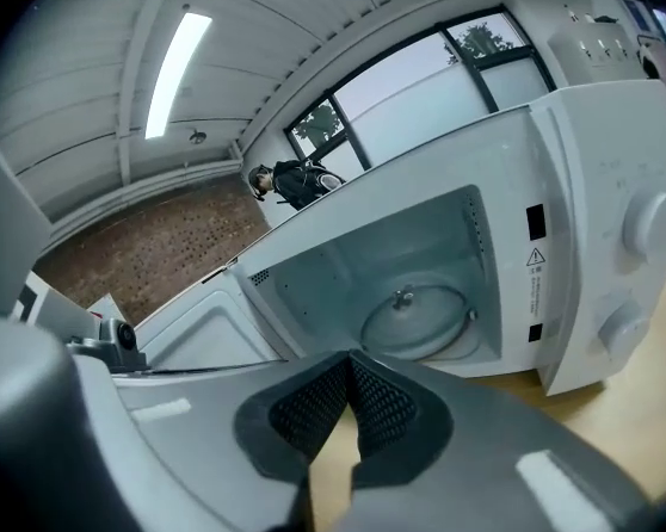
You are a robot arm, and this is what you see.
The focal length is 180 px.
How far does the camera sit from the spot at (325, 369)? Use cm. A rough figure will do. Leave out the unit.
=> 8
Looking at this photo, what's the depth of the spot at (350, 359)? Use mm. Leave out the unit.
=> 95
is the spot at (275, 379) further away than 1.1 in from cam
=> yes
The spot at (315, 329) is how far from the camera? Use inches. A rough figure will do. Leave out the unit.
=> 13
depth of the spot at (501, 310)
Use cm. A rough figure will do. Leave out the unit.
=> 10
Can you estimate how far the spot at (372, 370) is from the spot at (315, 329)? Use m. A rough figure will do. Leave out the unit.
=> 0.26
